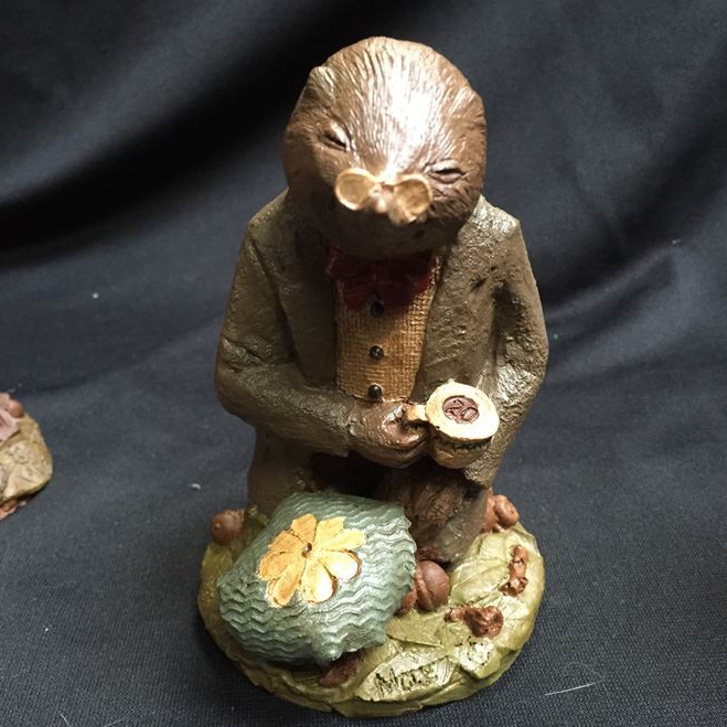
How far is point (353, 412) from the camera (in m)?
0.20
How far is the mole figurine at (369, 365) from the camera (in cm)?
25.5
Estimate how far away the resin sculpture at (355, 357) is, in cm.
25.5
